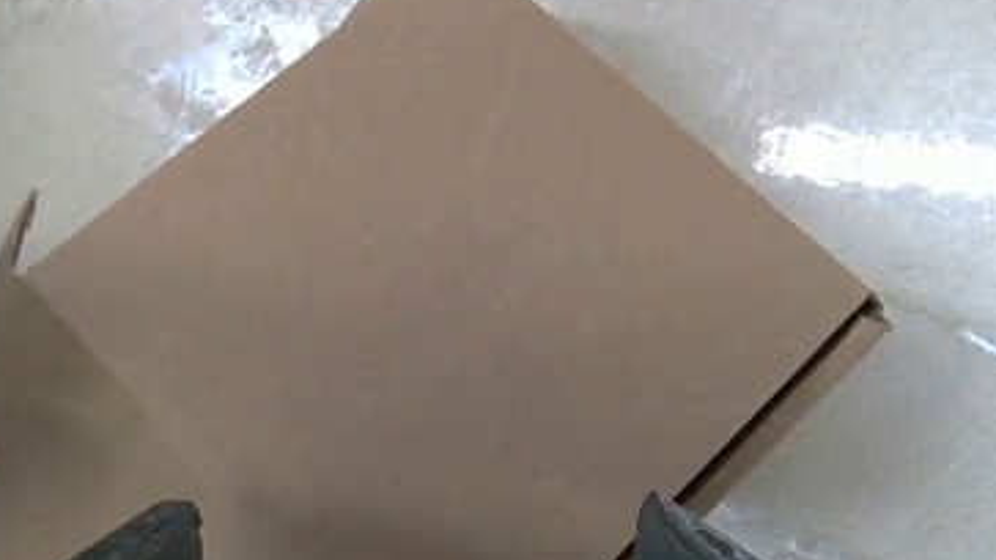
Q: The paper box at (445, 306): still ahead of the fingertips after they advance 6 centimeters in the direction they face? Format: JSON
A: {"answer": false}
